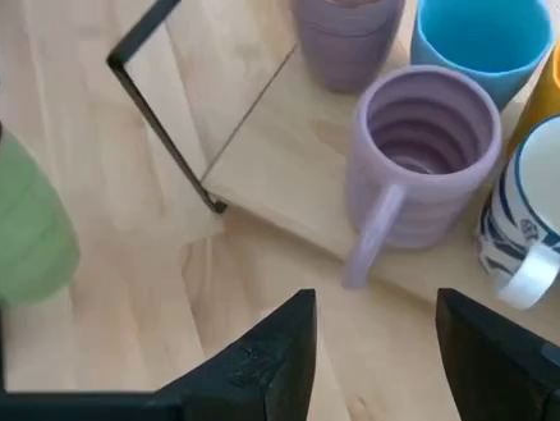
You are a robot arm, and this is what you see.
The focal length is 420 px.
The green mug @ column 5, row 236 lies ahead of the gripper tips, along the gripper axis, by 11 cm.
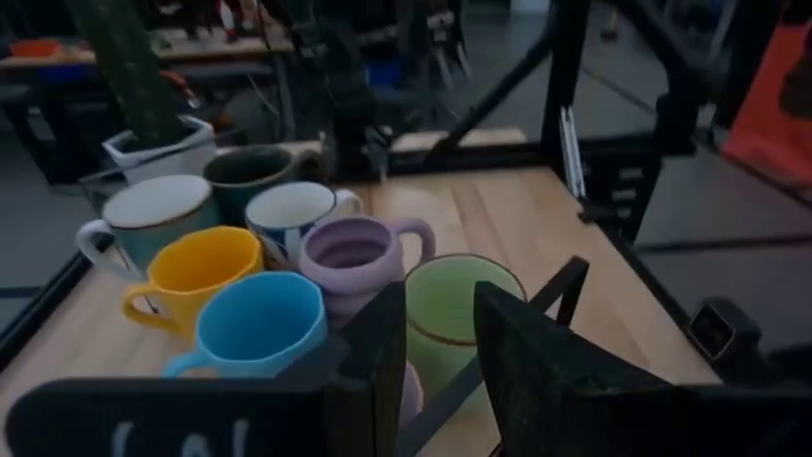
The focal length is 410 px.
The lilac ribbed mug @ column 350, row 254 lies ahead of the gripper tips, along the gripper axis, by 25 cm.
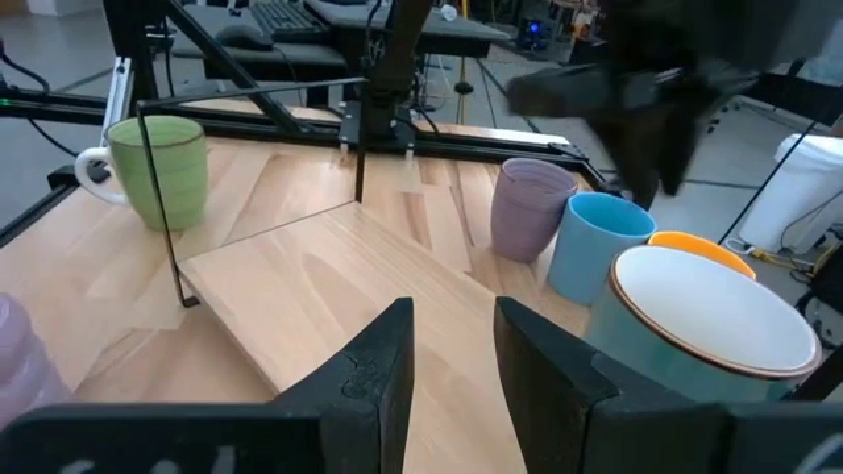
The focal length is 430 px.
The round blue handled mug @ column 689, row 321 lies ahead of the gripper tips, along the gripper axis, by 8 cm.
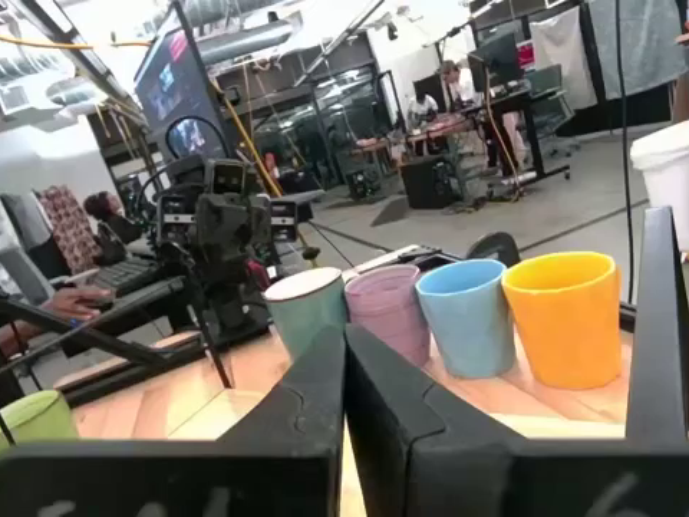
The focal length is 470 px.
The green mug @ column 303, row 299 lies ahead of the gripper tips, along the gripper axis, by 37 cm.
